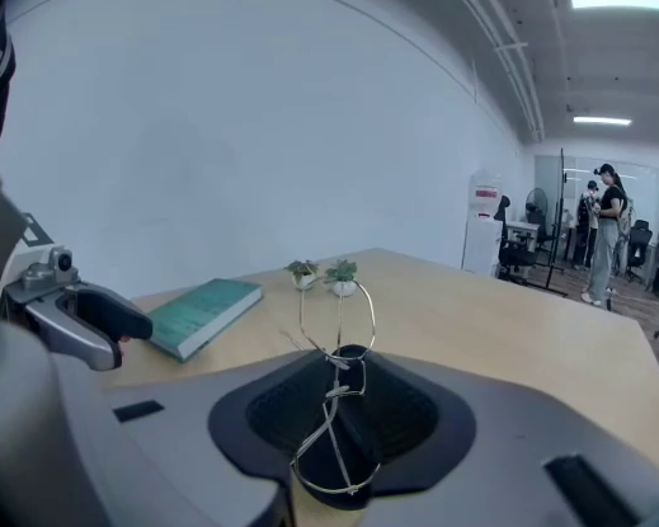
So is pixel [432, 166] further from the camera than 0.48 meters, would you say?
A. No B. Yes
B
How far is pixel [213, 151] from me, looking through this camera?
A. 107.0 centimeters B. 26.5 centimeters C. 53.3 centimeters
C
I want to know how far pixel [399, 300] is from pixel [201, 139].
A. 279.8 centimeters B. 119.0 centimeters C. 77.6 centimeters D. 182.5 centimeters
C
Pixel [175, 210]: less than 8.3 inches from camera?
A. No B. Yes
A
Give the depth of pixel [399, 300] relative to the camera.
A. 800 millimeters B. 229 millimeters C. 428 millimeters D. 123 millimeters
C
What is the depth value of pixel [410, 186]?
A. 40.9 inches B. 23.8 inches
A
